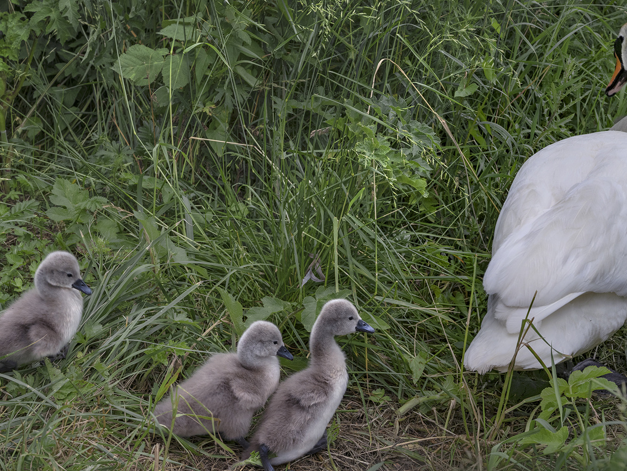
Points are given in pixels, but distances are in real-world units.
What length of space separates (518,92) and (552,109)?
1.02ft

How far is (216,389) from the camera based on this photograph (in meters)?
5.17

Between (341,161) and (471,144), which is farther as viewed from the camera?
(471,144)

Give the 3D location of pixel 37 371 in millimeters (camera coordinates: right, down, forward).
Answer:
(-1105, 543, 5617)

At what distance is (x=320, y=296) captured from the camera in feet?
19.0

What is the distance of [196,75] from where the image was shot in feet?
23.0

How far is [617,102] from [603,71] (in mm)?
205

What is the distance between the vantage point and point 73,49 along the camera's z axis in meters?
8.26

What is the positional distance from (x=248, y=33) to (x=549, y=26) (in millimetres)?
1807

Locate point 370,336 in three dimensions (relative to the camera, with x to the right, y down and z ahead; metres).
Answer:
(0.25, 0.44, 6.16)

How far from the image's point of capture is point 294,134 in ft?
25.2

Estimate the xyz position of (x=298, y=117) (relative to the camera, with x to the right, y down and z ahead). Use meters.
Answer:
(-0.08, -0.63, 7.50)

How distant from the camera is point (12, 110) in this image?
8.05 m

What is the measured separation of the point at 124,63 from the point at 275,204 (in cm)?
103

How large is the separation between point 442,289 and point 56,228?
202cm

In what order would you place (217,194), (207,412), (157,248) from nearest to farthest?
(207,412) → (157,248) → (217,194)

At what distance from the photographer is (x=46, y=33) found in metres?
8.00

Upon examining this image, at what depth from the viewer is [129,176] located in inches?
279

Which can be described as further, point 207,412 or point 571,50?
point 571,50

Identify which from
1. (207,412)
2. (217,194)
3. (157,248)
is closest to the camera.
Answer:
(207,412)

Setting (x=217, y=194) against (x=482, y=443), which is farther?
(x=217, y=194)

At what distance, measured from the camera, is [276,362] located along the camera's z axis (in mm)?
5543

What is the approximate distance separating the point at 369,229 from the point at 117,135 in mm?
2277
